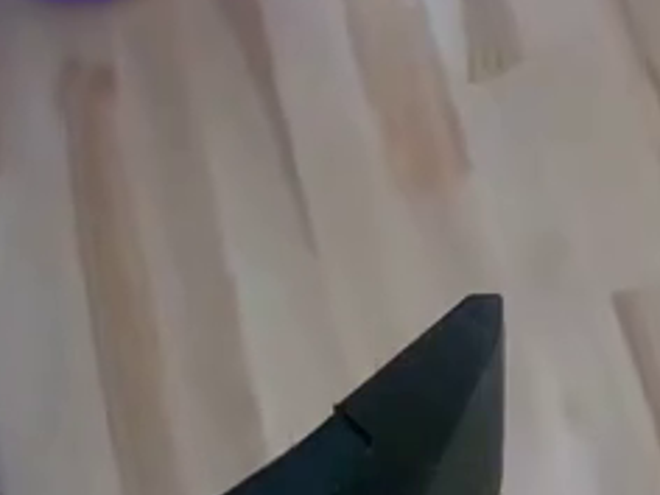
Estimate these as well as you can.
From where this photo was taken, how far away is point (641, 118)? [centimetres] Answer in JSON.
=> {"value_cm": 42.8}
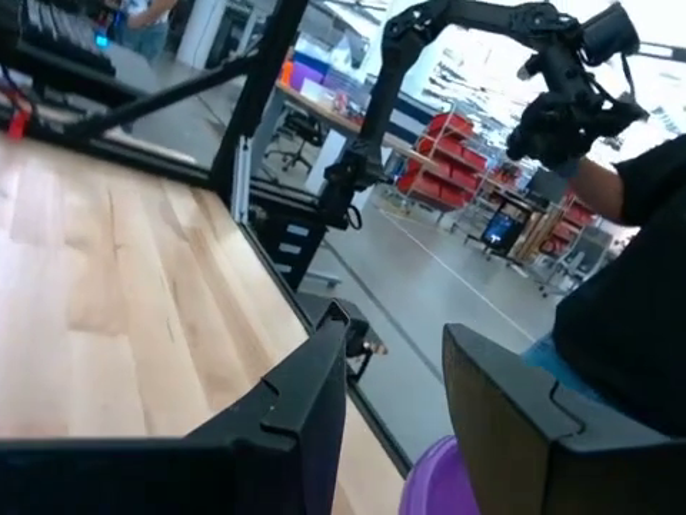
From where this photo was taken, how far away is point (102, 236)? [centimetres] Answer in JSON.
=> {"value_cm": 47.7}
